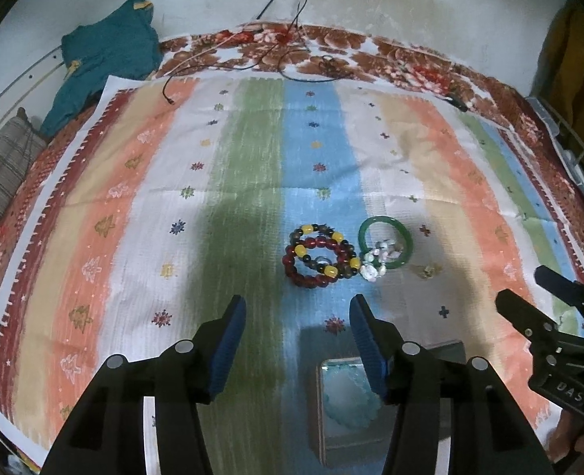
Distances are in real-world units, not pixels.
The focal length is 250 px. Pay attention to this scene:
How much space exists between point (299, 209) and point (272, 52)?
0.608 m

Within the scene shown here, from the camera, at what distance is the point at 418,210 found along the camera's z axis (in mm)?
331

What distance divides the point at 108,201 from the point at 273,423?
378mm

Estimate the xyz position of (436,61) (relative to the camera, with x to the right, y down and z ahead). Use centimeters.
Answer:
(55.6, -69.0, 65.1)

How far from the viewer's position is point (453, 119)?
52.2cm

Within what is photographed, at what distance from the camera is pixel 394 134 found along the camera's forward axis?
1.424 ft

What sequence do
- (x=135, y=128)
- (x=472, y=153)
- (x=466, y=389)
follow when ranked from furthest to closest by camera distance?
(x=472, y=153)
(x=135, y=128)
(x=466, y=389)

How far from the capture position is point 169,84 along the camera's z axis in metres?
0.496

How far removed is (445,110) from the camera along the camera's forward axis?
1.774ft

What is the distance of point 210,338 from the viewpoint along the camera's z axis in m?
0.083

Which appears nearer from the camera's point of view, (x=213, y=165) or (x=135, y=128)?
(x=213, y=165)

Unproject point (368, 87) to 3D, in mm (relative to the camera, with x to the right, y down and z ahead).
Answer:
(200, -398, 544)

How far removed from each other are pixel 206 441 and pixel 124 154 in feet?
1.510

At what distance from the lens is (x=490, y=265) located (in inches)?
11.59

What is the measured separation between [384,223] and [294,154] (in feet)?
0.583

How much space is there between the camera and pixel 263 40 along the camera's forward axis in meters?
0.635

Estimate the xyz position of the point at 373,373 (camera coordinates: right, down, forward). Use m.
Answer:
(0.029, 0.048, 0.075)

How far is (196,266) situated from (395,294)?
0.767 ft

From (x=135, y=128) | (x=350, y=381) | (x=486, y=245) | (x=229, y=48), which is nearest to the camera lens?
(x=350, y=381)

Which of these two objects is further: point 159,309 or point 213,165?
point 213,165

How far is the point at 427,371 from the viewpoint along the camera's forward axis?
61mm

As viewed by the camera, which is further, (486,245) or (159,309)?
(486,245)

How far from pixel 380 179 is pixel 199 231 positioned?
0.893ft
